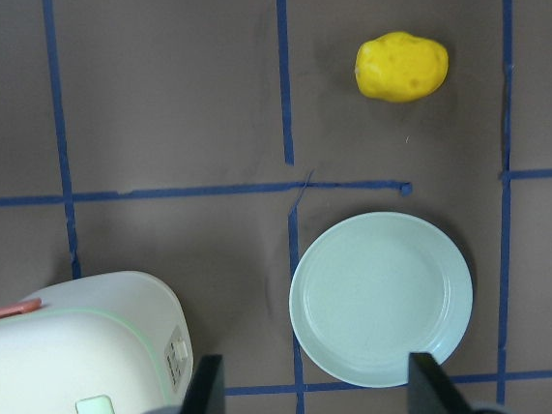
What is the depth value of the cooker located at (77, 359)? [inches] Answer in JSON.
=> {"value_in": 13.0}
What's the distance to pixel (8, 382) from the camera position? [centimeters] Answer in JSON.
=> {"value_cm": 33.2}
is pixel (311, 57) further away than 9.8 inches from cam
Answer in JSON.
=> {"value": true}
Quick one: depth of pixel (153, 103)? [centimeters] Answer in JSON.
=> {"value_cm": 48.0}
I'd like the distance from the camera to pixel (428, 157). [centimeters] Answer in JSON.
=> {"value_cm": 48.4}
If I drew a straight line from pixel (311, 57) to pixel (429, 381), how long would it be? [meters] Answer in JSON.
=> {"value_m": 0.399}
